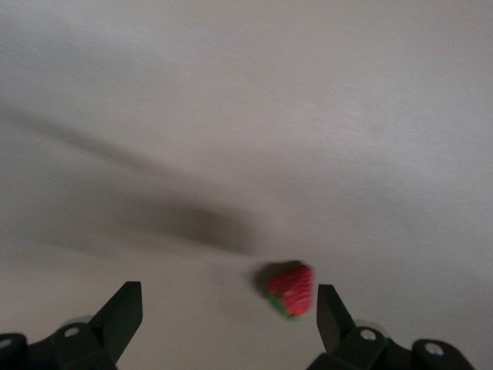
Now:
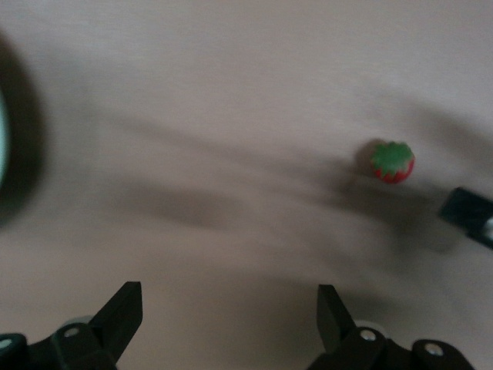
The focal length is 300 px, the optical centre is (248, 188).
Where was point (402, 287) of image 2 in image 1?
hidden
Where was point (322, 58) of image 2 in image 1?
[275, 75]
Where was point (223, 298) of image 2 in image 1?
[138, 352]
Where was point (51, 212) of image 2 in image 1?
out of view
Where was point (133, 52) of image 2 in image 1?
[30, 36]
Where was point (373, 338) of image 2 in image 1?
on the gripper
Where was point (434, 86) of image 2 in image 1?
[404, 123]
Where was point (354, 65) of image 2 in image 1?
[314, 87]
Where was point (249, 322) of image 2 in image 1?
out of view
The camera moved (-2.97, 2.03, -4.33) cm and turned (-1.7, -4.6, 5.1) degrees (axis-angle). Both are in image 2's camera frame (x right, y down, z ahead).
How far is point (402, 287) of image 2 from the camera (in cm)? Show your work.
Same point in image 1: hidden, so can't triangulate
Depth by eye ~ 27.5 cm
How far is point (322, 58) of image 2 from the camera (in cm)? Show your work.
Same point in image 1: (275, 75)
Lens distortion: small
Without the rotation = (275, 75) rotated by (1.7, 4.6, -5.1) degrees = (289, 61)
Parallax in x = 289 - 322 = -33 px
Pixels from centre = 289 - 248 = 41 px
Depth = (focal length * move right - pixels from centre * move ahead) / parallax = (300 * (-2.97) - 41 * (-4.33)) / (-33) = (-891 - (-177.53)) / (-33) = -713.47 / (-33) = 21.6 cm
